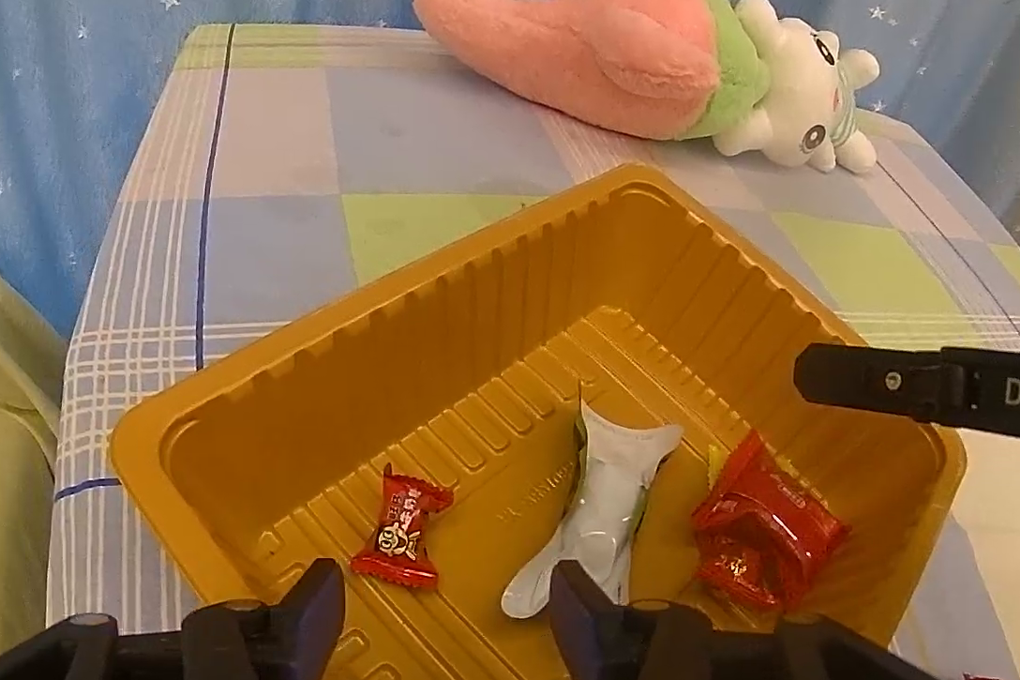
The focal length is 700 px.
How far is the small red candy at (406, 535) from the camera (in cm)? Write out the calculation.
Real size ≈ 3.8 cm
Edge pixels: (389, 583), (426, 480)
Apparent size = √((426 - 389)² + (583 - 480)²) = 109 px
Depth = focal length × real size / apparent size = 700 × 3.8 / 109 = 24.4 cm
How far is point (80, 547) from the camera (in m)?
0.234
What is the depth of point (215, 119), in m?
0.413
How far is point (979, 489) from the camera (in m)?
0.325
